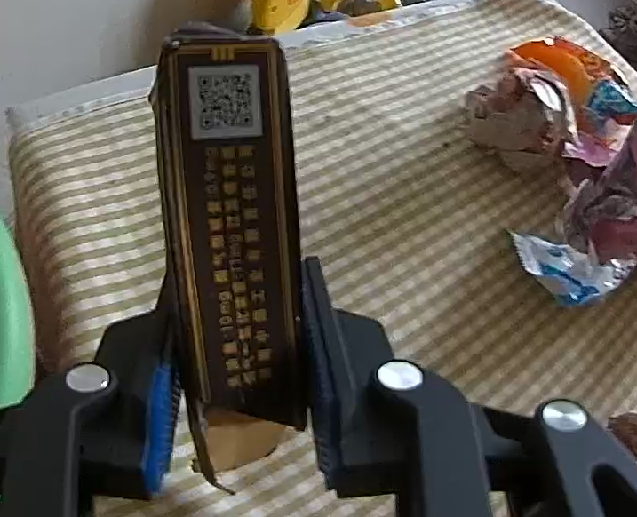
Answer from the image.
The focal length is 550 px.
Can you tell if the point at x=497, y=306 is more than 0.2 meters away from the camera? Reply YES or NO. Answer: YES.
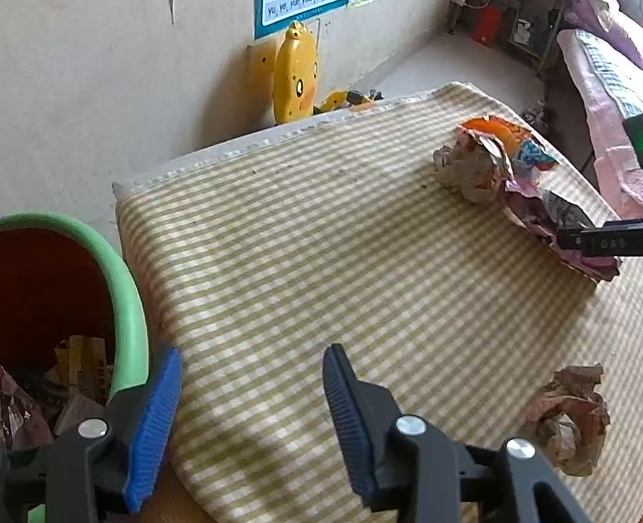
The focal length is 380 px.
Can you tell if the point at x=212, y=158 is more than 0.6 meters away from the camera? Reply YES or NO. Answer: NO.
